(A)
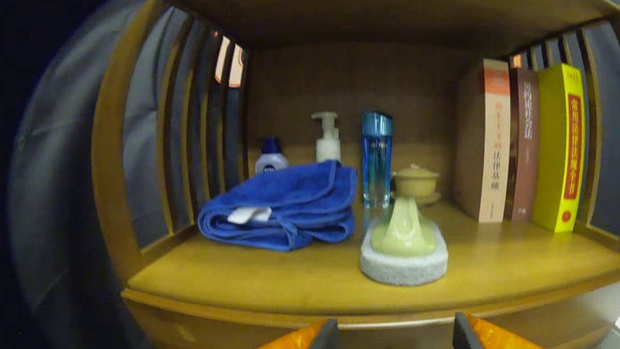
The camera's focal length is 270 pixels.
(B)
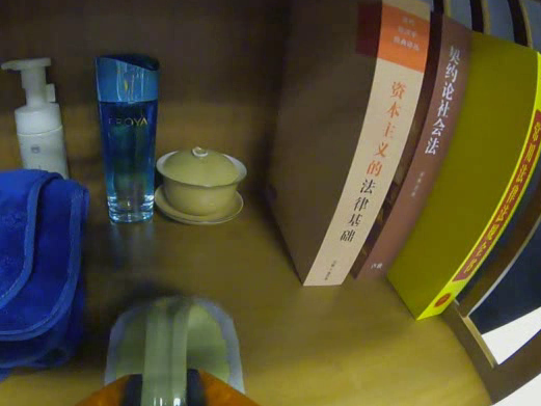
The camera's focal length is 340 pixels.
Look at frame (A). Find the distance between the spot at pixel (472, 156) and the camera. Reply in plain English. 35.8 centimetres, roughly.
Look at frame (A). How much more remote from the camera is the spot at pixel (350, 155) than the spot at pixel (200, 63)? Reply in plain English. Close to 15.8 centimetres.
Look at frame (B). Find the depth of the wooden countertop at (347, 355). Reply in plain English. Somewhere near 22.4 centimetres.
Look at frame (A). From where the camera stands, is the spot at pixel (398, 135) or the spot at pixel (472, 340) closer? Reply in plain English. It looks like the spot at pixel (472, 340) is nearer.
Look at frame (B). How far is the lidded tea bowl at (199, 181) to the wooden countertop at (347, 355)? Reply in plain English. It's about 19.8 centimetres.
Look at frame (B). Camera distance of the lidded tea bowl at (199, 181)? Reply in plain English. It's about 28.2 centimetres away.
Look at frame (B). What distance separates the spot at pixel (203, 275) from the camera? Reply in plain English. Roughly 26.4 centimetres.
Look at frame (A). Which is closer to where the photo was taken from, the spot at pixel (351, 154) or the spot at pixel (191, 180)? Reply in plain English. The nearer one is the spot at pixel (191, 180).
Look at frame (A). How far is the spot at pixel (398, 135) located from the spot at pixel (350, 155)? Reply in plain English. Looks like 10.0 centimetres.
